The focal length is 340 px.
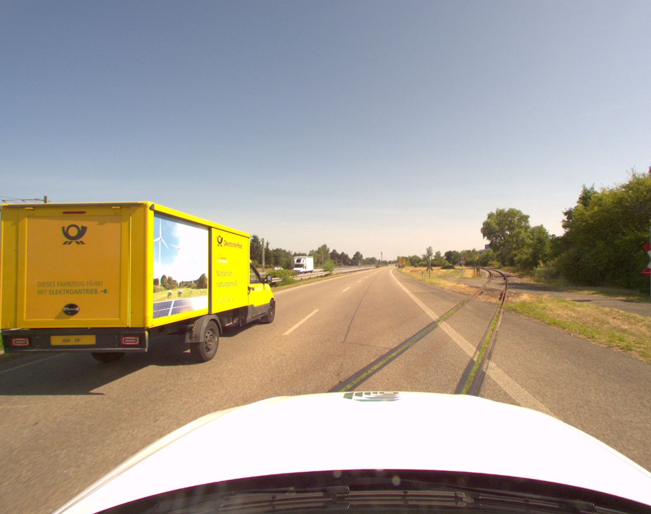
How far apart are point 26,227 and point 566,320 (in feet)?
30.7

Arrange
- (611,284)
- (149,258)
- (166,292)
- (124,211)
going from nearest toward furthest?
1. (124,211)
2. (149,258)
3. (166,292)
4. (611,284)

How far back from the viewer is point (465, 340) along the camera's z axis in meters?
6.05

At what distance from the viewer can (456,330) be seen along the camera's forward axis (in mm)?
7038

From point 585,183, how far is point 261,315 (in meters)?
43.9

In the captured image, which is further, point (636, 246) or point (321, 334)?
point (636, 246)

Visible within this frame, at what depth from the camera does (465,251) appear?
42653mm

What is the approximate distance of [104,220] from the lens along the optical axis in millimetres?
3726

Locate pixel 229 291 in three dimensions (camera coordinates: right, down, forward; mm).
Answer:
(-1686, 616, 6434)

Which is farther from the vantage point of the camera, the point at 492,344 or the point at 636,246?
the point at 636,246

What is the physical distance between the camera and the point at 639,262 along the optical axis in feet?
50.5

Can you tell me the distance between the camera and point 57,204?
11.1 feet

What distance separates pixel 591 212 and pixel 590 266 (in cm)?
336

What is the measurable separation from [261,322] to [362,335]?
9.02 feet

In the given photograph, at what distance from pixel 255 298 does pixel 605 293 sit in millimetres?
14778

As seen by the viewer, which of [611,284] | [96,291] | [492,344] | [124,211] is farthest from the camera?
[611,284]

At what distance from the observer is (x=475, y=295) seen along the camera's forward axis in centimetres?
1445

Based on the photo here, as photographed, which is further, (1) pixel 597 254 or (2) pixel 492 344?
(1) pixel 597 254

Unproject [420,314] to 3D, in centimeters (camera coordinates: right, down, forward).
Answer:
(273, 161, 933)

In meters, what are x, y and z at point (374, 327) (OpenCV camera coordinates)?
(1.14, 1.58, 7.63)

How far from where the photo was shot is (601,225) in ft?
62.0

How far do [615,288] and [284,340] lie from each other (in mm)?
16753

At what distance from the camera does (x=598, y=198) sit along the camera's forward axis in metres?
20.3
